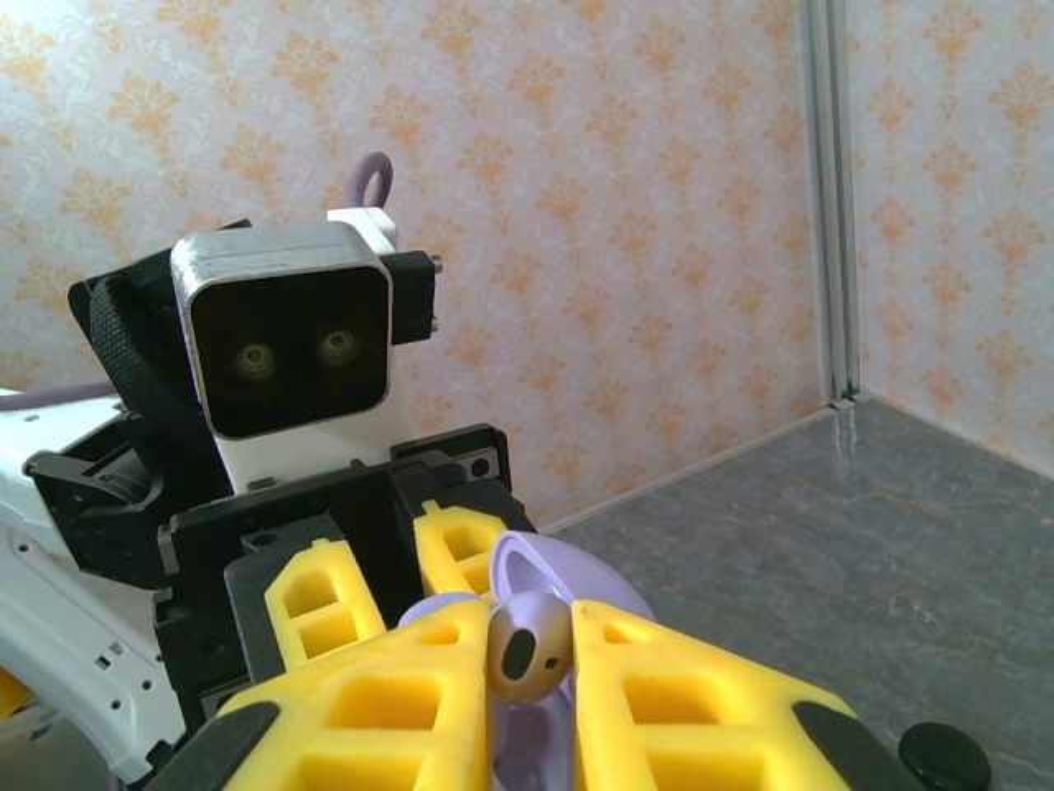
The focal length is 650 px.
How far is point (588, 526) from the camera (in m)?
0.737
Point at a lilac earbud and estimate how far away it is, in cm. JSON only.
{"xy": [529, 638], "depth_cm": 8.6}
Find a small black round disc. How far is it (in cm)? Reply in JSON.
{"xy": [942, 757], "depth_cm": 40.4}
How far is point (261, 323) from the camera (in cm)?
13.3
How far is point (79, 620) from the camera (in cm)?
40.1
